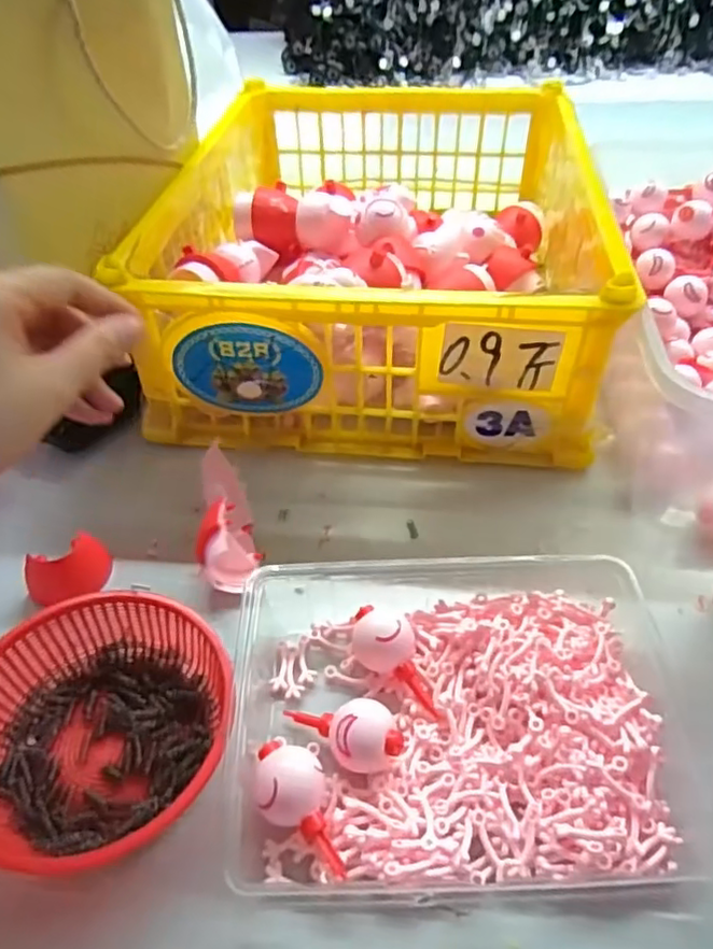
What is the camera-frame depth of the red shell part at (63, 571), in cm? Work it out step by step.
Edges: (24, 582), (111, 556)
Physical span parallel to the image plane ≈ 5.8 cm
Span in the image = √((111 - 24)² + (582 - 556)²) = 91 px
Focal length ≈ 650 px
Depth = focal length × physical span / span in the image = 650 × 5.8 / 91 = 41.4 cm
